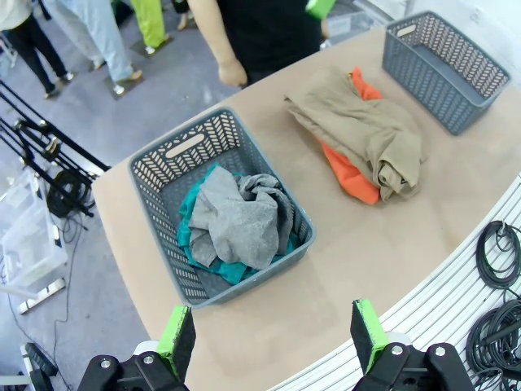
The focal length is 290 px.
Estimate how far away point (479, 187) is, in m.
0.543
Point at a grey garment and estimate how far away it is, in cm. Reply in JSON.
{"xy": [234, 230], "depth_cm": 43.4}
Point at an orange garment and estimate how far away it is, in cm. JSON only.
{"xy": [353, 182], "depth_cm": 55.0}
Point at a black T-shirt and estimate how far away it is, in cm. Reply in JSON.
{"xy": [272, 32], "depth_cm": 73.0}
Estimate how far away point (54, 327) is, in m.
1.375
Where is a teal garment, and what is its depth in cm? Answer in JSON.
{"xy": [234, 273], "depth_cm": 50.9}
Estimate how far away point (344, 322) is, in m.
0.489
